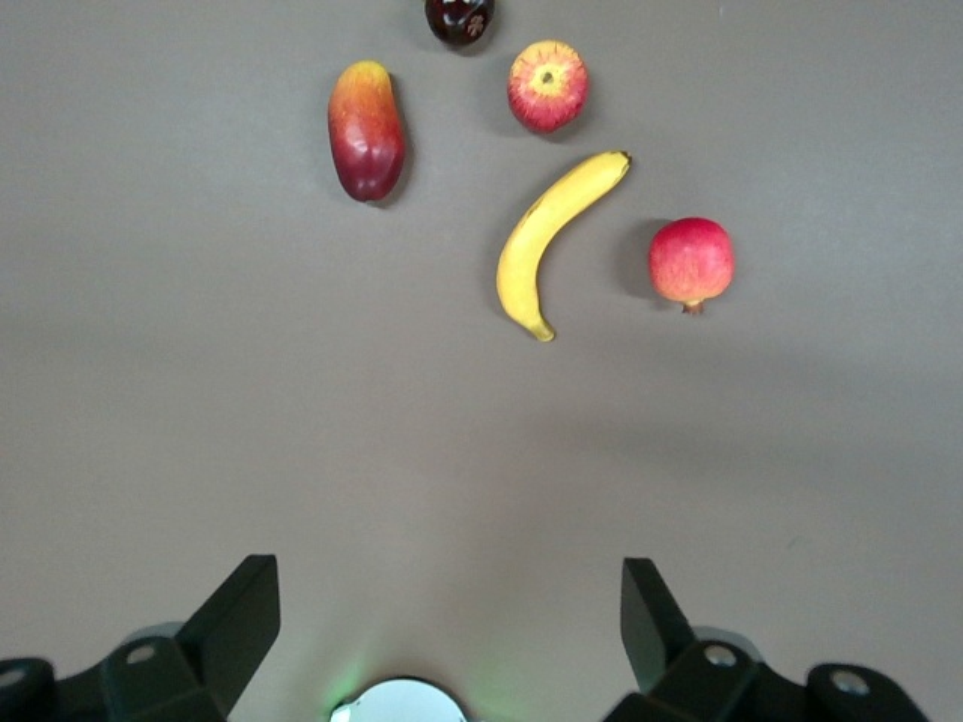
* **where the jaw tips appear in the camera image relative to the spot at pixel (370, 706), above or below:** above
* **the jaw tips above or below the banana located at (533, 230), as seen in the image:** below
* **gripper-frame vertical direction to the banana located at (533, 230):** up
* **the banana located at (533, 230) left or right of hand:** right
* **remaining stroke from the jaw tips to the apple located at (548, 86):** 35.0 cm
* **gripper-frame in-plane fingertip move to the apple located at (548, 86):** right by 6.2 cm, up by 27.0 cm
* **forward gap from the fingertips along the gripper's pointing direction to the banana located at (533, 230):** 39.2 cm
